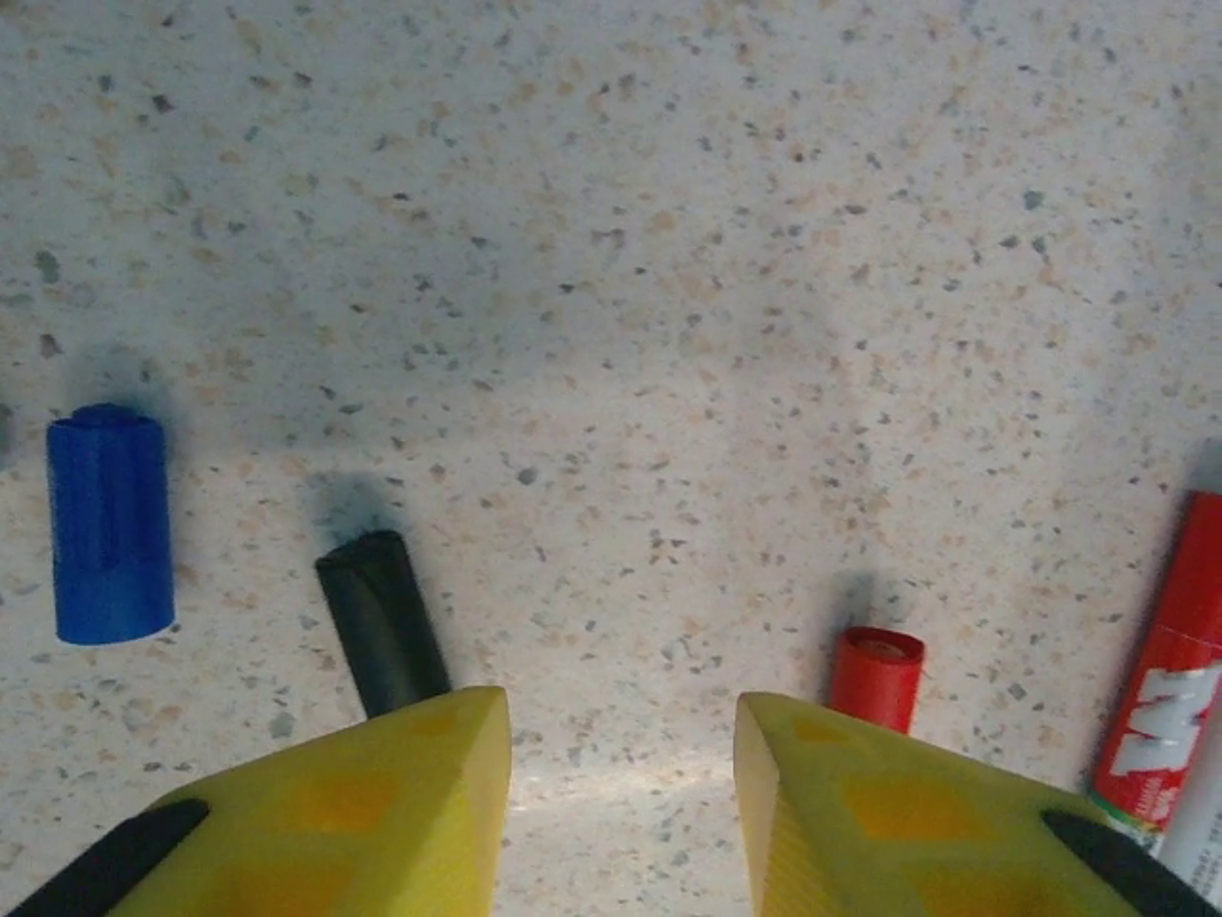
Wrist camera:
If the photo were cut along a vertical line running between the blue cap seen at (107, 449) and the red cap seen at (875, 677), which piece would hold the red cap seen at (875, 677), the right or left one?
right

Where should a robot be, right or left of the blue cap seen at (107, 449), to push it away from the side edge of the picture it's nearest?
left

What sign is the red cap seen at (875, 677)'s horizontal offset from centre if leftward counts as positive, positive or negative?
negative

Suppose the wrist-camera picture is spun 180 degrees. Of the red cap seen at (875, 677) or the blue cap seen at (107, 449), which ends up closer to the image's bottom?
the blue cap

